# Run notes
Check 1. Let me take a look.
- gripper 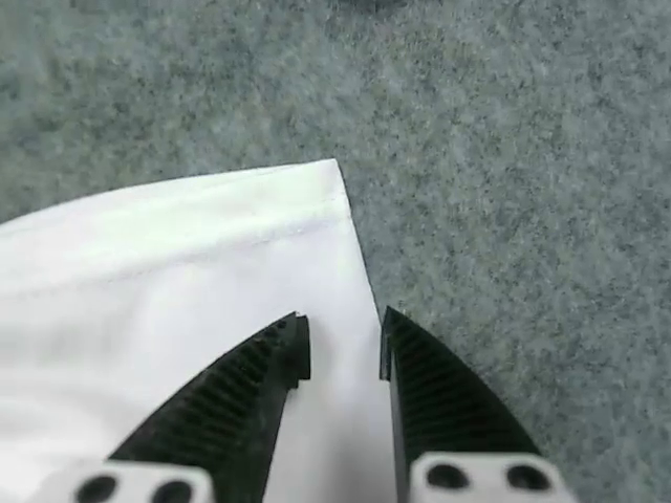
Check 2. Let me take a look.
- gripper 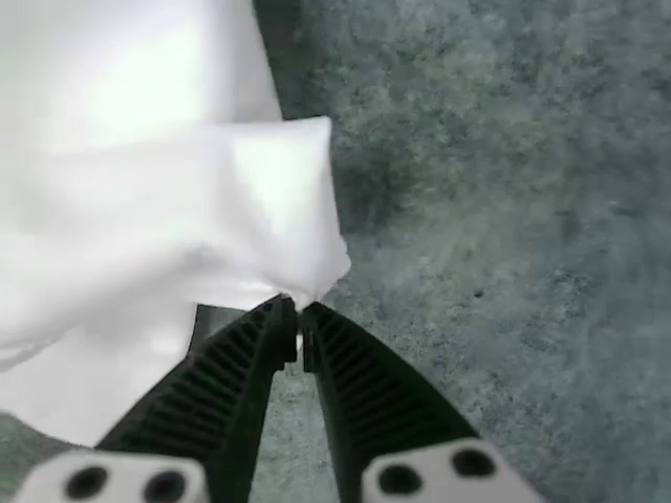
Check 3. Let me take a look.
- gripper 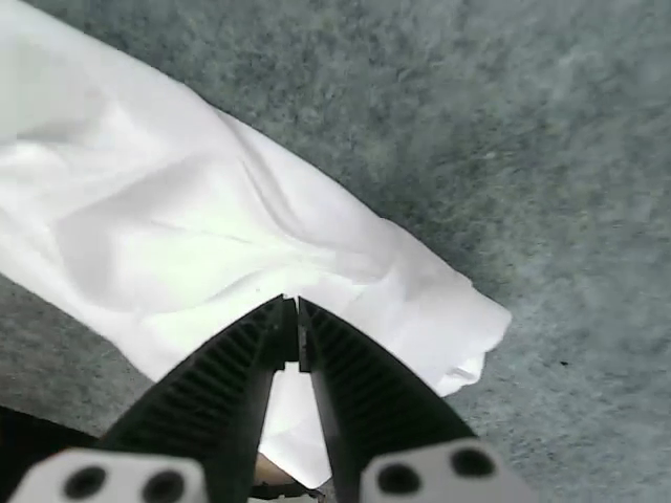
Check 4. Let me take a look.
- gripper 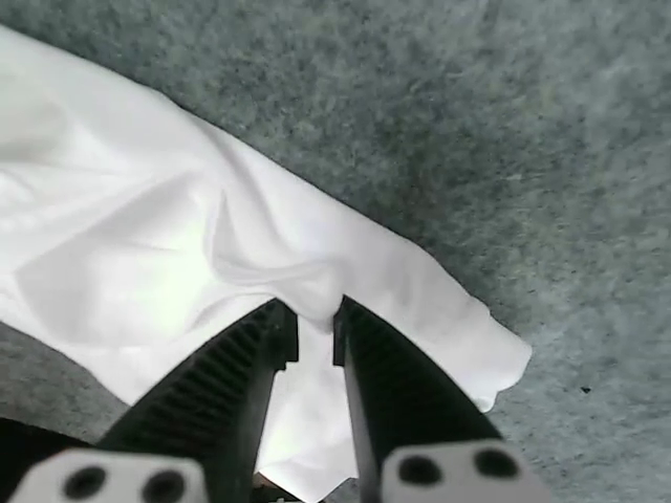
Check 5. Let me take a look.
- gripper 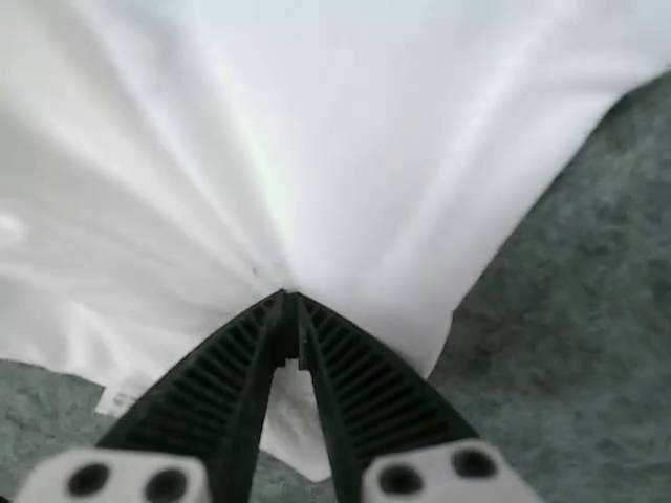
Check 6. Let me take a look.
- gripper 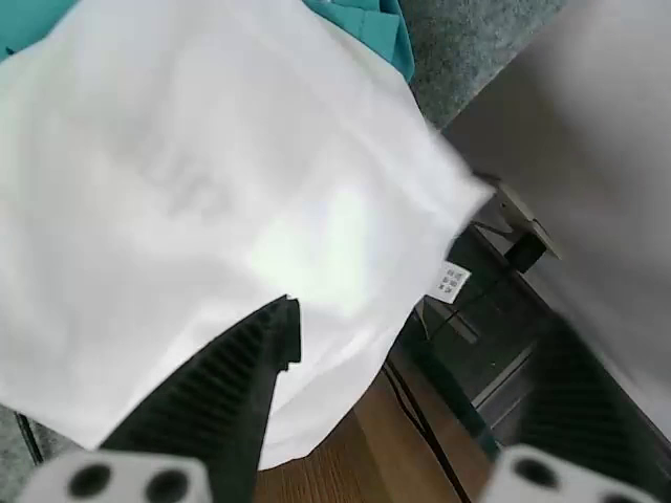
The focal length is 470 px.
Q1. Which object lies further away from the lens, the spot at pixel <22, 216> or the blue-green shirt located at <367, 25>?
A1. The blue-green shirt located at <367, 25> lies farther out.

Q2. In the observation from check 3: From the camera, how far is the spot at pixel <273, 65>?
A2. Estimated at 4.9 inches.

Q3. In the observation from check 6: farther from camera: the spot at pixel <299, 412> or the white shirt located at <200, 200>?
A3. The more distant is the spot at pixel <299, 412>.

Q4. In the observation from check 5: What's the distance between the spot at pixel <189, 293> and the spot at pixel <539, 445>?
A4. 4.3 inches or so.

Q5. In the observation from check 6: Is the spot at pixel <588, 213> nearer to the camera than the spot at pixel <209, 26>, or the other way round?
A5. That would be the spot at pixel <209, 26>.

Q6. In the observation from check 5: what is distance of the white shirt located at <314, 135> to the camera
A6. It's 4.3 inches away.

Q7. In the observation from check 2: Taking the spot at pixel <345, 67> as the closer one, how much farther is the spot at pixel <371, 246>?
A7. by 1.0 inches

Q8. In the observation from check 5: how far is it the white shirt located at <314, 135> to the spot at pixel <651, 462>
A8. About 5.2 inches.

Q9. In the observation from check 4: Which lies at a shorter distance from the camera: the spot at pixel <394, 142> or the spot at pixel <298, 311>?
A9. The spot at pixel <394, 142> is closer.

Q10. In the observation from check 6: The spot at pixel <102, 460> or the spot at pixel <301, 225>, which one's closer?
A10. The spot at pixel <102, 460> is the nearer one.

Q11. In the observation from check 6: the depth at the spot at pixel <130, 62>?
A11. It's roughly 6.5 inches from the lens.

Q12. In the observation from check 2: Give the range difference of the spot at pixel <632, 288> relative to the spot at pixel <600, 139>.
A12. It's 0.9 inches deeper.

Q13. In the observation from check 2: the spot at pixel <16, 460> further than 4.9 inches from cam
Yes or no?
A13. Yes

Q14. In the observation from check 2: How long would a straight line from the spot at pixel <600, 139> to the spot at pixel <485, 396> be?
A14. Approximately 4.0 inches.

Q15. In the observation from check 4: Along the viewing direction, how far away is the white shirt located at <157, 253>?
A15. Estimated at 5.4 inches.

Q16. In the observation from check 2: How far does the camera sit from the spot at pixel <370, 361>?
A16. 4.2 inches from the camera.

